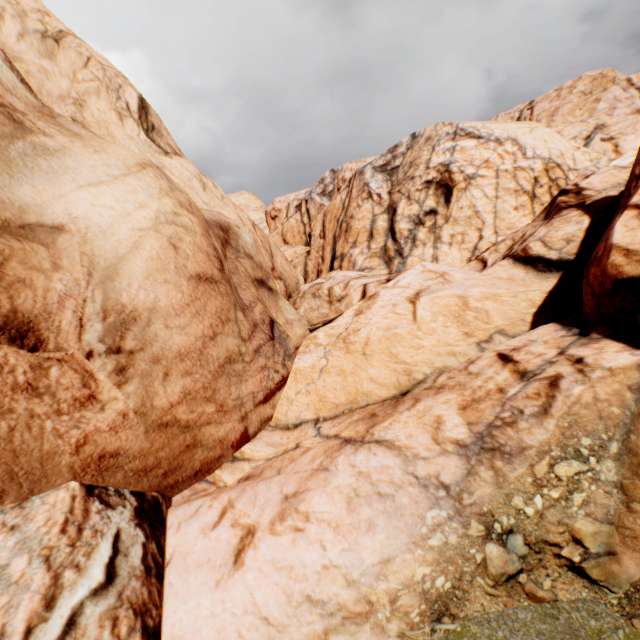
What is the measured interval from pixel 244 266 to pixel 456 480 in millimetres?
7995

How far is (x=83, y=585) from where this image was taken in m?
4.21

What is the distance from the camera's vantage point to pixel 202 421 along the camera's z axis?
22.7 feet

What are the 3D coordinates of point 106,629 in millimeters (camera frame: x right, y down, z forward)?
(-2658, 3854, 3984)

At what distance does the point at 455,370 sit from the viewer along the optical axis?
754 cm

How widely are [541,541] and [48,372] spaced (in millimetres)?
8015

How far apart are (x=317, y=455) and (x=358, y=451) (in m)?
1.06

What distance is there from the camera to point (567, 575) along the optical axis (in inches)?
196

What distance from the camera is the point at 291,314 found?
1176 cm

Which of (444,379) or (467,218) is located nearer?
(444,379)

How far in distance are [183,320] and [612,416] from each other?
753 centimetres

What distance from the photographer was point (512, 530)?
502 cm

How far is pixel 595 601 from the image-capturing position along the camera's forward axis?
4855 millimetres

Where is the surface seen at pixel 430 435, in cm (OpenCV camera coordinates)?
(202, 211, 584)

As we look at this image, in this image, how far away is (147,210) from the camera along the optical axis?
6.25 m

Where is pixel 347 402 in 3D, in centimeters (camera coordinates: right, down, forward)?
(74, 223, 865)

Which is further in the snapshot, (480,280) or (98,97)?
(98,97)

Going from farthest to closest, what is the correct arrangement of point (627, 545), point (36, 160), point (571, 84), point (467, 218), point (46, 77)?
point (571, 84)
point (467, 218)
point (46, 77)
point (36, 160)
point (627, 545)

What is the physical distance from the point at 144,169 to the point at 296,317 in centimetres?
659

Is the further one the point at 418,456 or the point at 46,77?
the point at 46,77

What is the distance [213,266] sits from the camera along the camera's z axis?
7168 millimetres

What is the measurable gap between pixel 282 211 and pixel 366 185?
75.4 feet

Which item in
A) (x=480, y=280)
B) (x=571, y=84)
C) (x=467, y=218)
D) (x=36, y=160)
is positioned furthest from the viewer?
(x=571, y=84)
